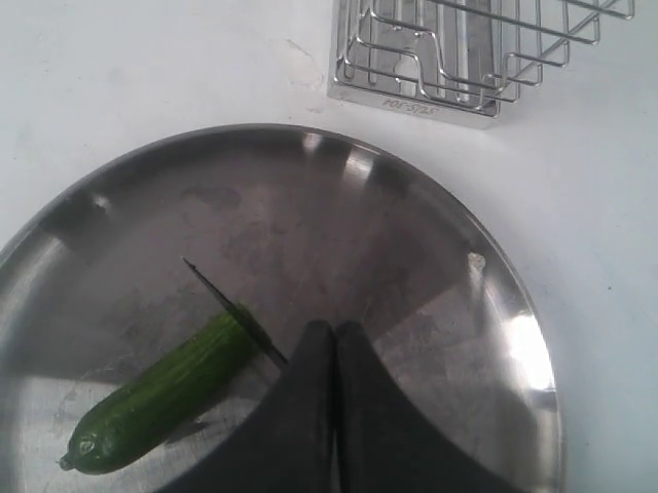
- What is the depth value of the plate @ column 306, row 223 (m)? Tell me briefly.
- The camera is separated from the plate @ column 306, row 223 by 0.251 m.
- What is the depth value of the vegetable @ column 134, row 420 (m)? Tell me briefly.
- The camera is separated from the vegetable @ column 134, row 420 by 0.180 m.
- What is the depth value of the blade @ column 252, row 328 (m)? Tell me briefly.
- The camera is separated from the blade @ column 252, row 328 by 0.222 m.
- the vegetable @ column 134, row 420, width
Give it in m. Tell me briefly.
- The physical width of the vegetable @ column 134, row 420 comes out to 0.023 m.
